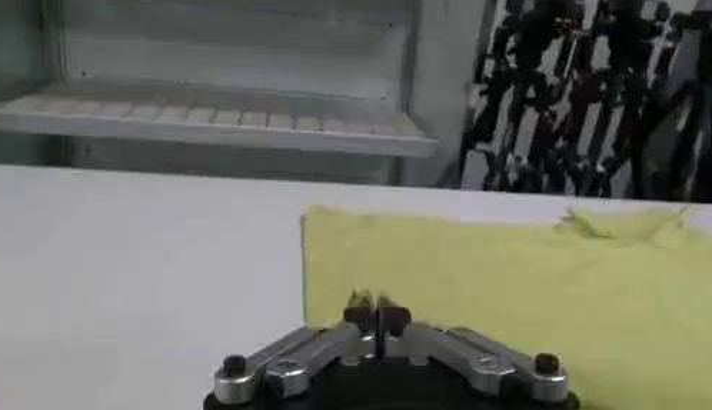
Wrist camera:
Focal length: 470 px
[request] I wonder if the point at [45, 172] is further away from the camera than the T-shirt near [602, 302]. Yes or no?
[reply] yes
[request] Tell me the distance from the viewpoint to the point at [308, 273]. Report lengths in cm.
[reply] 36.3
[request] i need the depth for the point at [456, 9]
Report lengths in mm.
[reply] 958
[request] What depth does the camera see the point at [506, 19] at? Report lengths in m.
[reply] 1.209
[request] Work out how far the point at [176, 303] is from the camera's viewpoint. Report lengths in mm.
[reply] 315
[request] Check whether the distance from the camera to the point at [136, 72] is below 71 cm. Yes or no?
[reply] no
